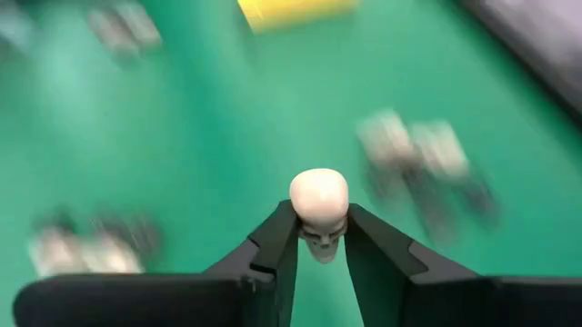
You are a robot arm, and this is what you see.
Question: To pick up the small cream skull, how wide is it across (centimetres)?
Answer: 1.5

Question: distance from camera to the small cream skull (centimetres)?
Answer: 9.1

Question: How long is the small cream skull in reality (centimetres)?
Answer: 3.0

